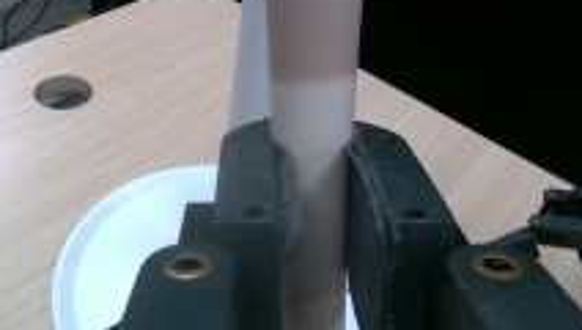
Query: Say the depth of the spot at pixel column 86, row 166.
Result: about 43.5 cm
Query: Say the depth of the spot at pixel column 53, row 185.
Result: about 41.5 cm
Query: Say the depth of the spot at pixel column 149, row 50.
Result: about 56.0 cm
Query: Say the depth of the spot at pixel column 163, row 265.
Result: about 7.0 cm
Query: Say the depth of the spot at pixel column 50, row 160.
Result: about 43.0 cm
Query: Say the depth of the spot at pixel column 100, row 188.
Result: about 42.1 cm
